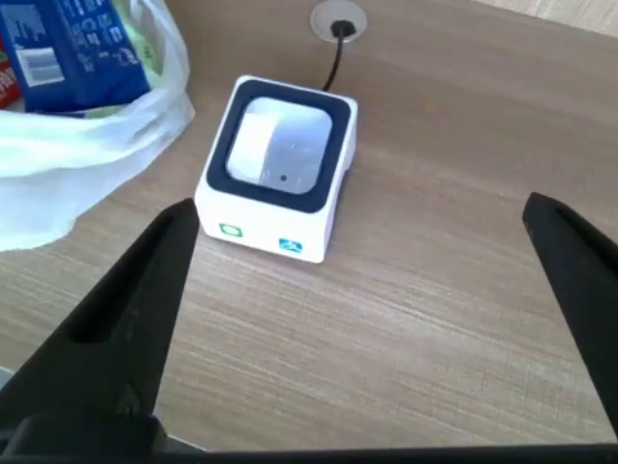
Operator: Does point (321, 309) sit beyond the 80 centimeters mark from the camera?
A) No
B) Yes
Robot: A)
Operator: what is distance of point (298, 410) to the camera
A) 57.3 centimeters
B) 29.3 centimeters
C) 111.8 centimeters
Robot: B)
Operator: Where along the depth axis is point (94, 151), counting from the camera?
A) 66.6 centimeters
B) 31.3 centimeters
Robot: B)
